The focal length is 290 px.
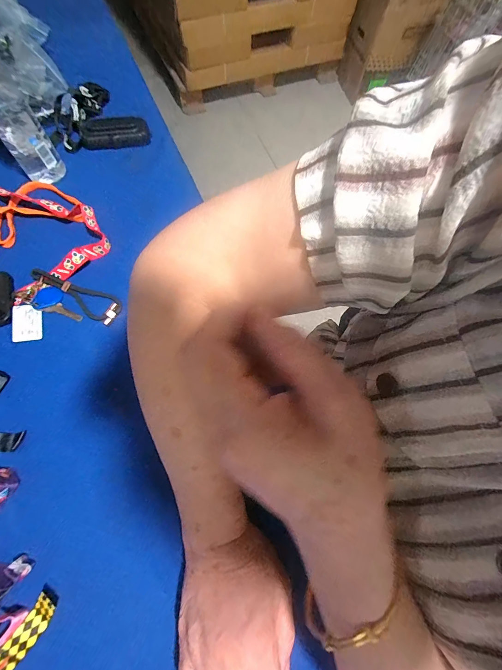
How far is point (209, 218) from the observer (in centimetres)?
18.5

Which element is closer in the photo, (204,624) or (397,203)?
(397,203)

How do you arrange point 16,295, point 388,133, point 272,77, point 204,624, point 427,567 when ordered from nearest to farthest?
point 388,133, point 427,567, point 204,624, point 16,295, point 272,77

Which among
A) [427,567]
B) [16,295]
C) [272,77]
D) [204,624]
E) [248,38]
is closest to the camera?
[427,567]

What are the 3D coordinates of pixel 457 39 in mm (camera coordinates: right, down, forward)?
(1030, -1472, 1469)

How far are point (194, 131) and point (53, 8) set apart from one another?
0.99m

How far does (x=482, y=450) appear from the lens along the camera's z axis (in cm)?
14.6

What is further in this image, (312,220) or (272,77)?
(272,77)

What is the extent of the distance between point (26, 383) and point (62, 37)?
671mm

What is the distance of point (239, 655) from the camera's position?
219mm

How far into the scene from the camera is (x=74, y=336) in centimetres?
37.0

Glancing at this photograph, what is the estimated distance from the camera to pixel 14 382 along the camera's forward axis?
34.5 centimetres

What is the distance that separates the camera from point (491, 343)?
5.23 inches

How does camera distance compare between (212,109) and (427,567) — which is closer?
(427,567)

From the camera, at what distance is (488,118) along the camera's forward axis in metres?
0.10

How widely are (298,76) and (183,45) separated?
0.77m

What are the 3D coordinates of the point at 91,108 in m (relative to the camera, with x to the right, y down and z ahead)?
(-0.281, -0.397, 0.517)

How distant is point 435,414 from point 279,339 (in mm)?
92

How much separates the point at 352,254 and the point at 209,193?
1.41 meters

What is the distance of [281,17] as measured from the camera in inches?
61.37

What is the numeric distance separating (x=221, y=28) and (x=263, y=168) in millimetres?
679

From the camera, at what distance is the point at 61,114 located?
1.642 feet

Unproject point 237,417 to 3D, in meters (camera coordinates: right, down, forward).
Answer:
(-0.005, 0.033, 0.118)
